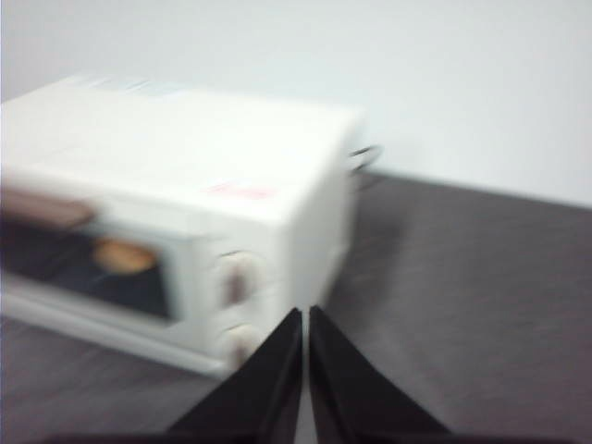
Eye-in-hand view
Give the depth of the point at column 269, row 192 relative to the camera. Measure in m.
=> Somewhere near 0.291 m.
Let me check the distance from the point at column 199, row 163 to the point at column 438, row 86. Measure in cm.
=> It comes to 43.3 cm.
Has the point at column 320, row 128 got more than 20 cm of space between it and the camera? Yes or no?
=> Yes.
